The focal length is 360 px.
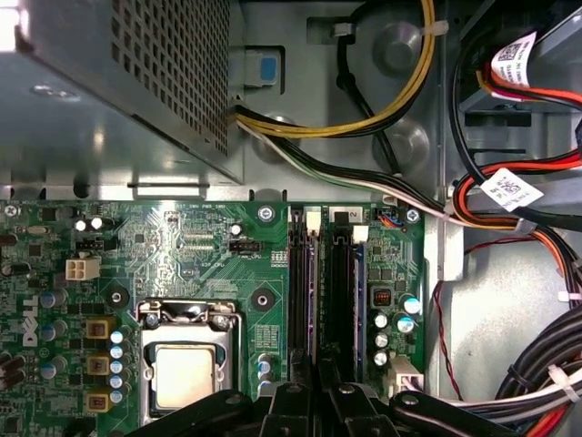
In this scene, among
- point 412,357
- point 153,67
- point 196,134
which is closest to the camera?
point 153,67

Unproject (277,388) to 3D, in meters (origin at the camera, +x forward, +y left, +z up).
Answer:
(0.109, 0.004, -0.050)

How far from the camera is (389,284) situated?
176mm

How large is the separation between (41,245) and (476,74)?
221mm

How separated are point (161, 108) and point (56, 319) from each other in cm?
15.7

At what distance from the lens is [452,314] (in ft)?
0.626

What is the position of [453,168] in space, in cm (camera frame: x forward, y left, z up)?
(18.3, -8.3, 2.8)

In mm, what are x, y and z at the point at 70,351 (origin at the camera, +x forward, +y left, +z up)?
(184, 113, -66)

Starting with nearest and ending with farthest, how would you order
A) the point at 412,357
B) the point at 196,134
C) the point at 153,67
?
the point at 153,67 < the point at 196,134 < the point at 412,357

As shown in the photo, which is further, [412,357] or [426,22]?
[412,357]

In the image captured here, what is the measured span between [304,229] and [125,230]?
9.2 cm

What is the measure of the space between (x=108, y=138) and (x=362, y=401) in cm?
9.3

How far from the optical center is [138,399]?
0.591 ft

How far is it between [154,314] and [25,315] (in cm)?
6.9

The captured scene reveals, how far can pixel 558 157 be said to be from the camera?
11.8 centimetres

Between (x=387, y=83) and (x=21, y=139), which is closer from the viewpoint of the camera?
(x=21, y=139)

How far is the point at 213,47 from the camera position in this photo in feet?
0.417

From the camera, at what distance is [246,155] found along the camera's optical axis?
19.1 centimetres

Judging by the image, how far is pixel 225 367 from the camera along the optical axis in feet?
0.577

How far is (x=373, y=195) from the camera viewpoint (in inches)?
7.14

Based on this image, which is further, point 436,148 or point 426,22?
point 436,148

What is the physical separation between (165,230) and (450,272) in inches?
5.77

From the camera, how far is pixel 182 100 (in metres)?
0.095
